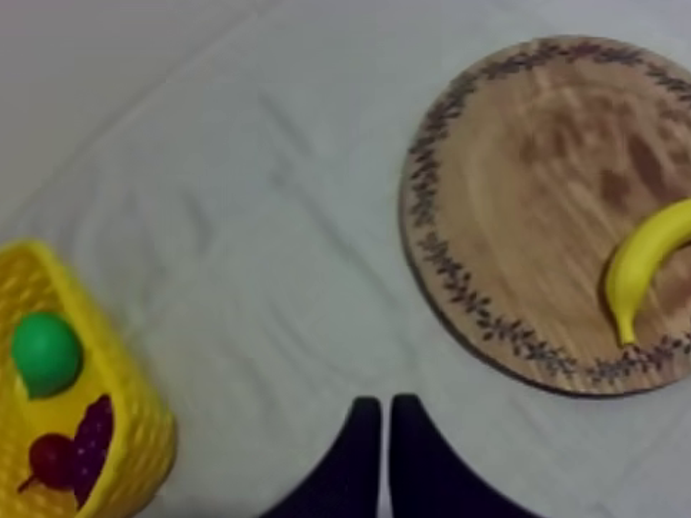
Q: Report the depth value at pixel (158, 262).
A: about 19.8 in
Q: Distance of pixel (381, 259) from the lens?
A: about 17.5 in
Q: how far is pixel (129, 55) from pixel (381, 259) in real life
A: about 12.5 in
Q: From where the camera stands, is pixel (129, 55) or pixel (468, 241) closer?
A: pixel (468, 241)
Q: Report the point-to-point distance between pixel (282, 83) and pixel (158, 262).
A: about 8.3 in
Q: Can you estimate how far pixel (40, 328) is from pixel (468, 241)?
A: about 14.2 in
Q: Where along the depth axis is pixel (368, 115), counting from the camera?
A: about 19.2 in
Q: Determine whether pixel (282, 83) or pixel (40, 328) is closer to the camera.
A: pixel (40, 328)
